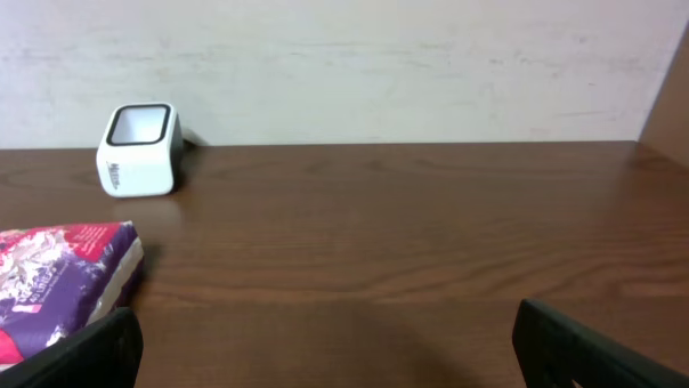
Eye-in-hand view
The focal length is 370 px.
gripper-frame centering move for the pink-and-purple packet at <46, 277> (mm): 198 to the left, 86 down
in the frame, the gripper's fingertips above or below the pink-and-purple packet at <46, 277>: below
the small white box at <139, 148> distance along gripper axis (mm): 362
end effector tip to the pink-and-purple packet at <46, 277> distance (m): 0.26
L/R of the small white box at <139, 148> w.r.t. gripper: left
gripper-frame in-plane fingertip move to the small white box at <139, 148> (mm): 223 to the left, 54 down
